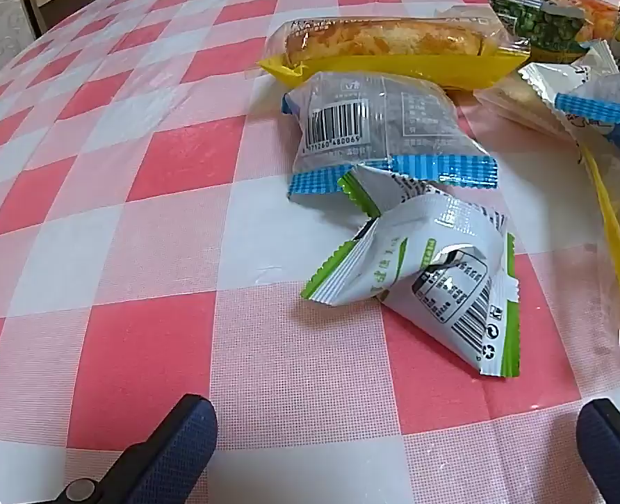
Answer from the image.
Guess how far the red-and-white checked tablecloth located at x=140, y=354 is from the lens. Give it in centimetres. Leave out the unit.

13.6

I need to know which is nearer the camera, the blue-edged dark snack located at x=384, y=131 or the green-and-white packet located at x=439, y=277.

green-and-white packet

Can you tell if the point at x=129, y=486 is more than 5cm away from the camera?

yep

What depth does the camera see the point at x=194, y=201 at (centimetres)? Leave out the unit.

18.0

What distance is there between the long bread roll located at x=384, y=41 and the blue-edged dark snack located at x=384, y=131 (centimetres)? Leave out the unit.

7.4

